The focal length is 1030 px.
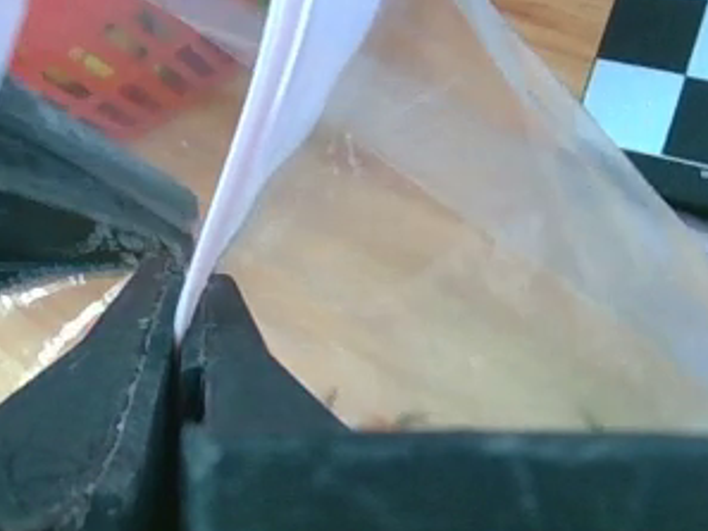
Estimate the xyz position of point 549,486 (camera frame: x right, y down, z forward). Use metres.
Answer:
(0.006, 0.007, 0.036)

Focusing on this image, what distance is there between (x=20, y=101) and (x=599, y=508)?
153mm

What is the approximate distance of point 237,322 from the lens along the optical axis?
0.118 metres

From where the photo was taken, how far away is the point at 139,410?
0.092m

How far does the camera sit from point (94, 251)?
0.618 feet

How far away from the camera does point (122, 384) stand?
3.85 inches

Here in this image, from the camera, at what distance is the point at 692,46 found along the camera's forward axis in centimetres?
42.7

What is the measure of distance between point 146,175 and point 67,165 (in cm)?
2.0

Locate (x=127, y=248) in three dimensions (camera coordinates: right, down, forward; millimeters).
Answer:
(-43, -3, 189)

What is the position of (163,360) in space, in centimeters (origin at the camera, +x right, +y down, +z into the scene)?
(-2.0, 1.0, 10.5)

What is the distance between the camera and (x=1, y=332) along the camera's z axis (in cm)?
53.1

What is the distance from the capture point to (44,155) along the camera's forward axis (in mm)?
170

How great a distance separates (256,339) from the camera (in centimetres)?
11.2

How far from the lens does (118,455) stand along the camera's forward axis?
3.22 inches

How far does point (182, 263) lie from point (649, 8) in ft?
1.010
